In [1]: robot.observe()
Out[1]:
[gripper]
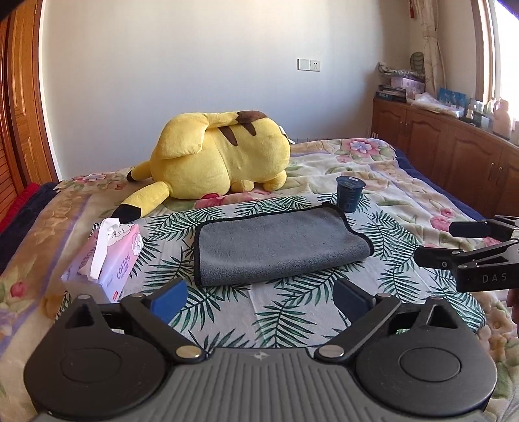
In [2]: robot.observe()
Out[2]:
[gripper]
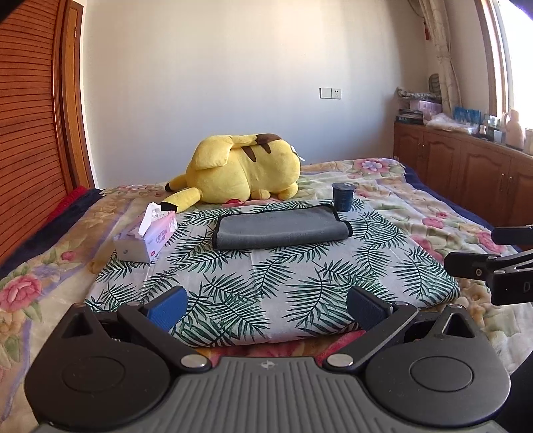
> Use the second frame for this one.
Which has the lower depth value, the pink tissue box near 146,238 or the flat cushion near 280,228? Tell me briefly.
Pretty sure it's the pink tissue box.
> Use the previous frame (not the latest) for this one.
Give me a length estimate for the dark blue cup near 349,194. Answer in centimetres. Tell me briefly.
Somewhere around 8.1 centimeters.
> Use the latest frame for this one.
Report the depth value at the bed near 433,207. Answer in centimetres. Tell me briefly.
69.2 centimeters from the camera.
